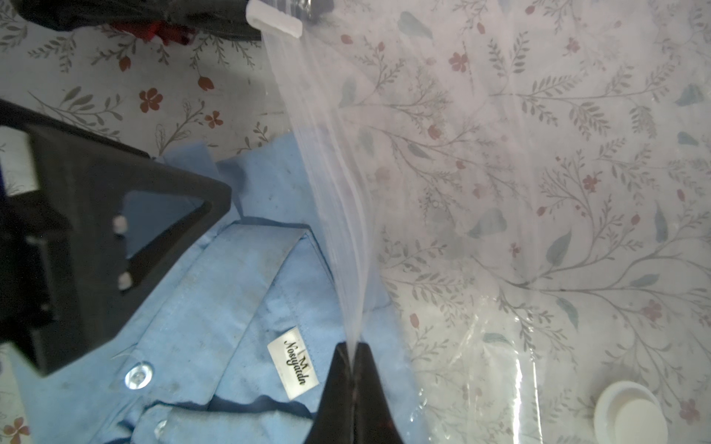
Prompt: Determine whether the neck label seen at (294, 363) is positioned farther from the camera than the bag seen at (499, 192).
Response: no

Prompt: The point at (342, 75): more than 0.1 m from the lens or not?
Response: yes

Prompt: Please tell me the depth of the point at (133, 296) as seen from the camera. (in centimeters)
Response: 8.7

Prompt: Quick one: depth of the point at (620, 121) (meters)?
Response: 0.216

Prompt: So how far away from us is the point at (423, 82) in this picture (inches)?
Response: 7.9

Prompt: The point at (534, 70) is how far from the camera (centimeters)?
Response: 21.3

